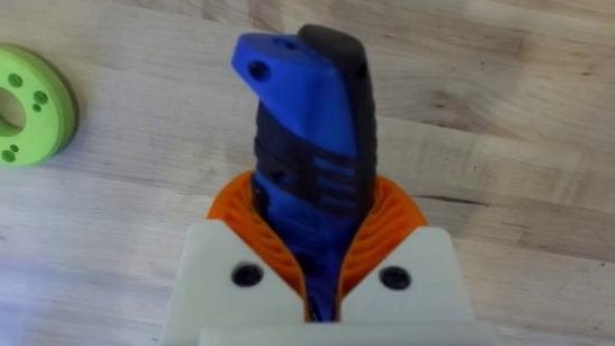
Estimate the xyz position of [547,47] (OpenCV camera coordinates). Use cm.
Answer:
(17.4, -9.1, 29.6)

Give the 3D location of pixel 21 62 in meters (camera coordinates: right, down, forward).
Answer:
(-0.204, -0.079, 0.294)

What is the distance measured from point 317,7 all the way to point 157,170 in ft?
0.585

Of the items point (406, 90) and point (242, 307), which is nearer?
point (242, 307)

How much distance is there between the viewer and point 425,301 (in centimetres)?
11.5

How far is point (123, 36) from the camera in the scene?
30.1 centimetres

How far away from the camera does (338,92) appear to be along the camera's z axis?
5.26 inches

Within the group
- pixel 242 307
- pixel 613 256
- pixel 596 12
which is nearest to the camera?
pixel 242 307

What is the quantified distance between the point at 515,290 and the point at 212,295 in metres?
0.332

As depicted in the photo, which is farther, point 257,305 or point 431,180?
point 431,180

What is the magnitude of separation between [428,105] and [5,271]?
1.289 ft

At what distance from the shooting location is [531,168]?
326 mm

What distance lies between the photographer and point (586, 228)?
0.342m

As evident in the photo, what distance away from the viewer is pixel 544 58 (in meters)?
0.298

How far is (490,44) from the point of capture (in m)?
0.296

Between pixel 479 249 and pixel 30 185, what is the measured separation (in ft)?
1.246

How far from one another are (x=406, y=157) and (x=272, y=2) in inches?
6.04

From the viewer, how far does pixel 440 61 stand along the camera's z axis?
30.1 centimetres

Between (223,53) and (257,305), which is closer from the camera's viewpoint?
(257,305)

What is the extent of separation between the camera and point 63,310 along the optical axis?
1.254ft

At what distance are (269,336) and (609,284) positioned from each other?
381 millimetres

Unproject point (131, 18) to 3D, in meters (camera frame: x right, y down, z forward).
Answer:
(-0.127, -0.111, 0.296)

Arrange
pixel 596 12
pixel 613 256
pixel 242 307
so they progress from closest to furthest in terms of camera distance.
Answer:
pixel 242 307 → pixel 596 12 → pixel 613 256
